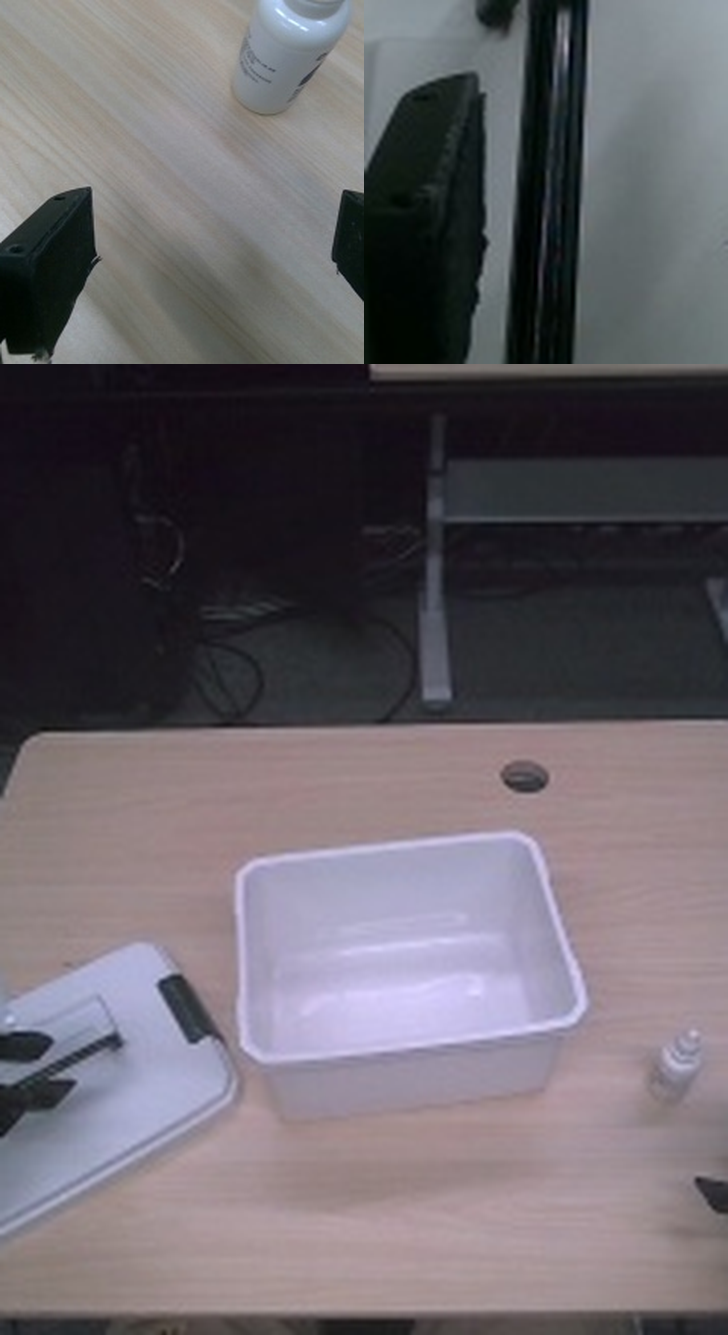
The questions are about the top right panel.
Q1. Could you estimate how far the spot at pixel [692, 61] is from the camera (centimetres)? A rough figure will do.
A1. 16 cm.

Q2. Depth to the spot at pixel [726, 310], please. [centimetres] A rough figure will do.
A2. 15 cm.

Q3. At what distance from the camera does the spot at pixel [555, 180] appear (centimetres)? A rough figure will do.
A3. 11 cm.

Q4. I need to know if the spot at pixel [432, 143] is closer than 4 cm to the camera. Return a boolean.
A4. False

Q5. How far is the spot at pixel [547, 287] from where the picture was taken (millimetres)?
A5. 109 mm.

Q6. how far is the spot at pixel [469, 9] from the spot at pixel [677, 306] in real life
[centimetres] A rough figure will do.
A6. 7 cm.

